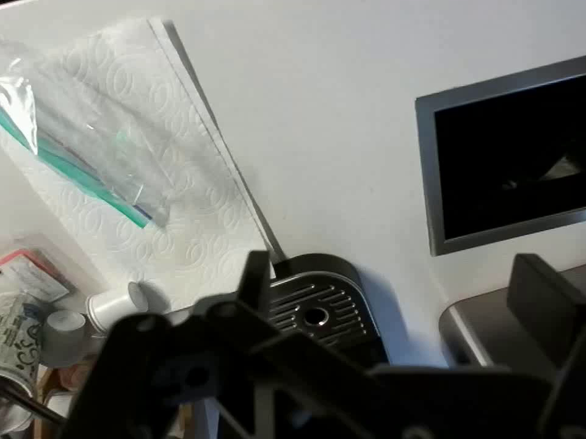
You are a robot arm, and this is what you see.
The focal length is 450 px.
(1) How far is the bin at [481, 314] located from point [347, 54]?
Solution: roughly 33.5 centimeters
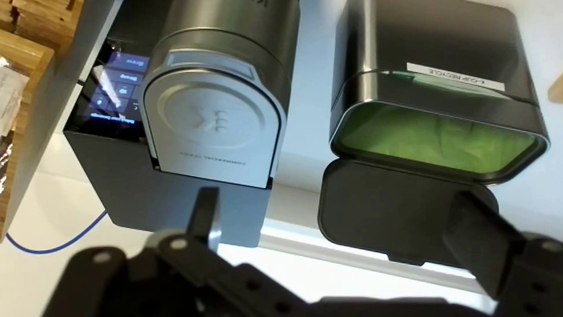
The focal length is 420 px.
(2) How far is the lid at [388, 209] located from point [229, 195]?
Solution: roughly 21.2 centimeters
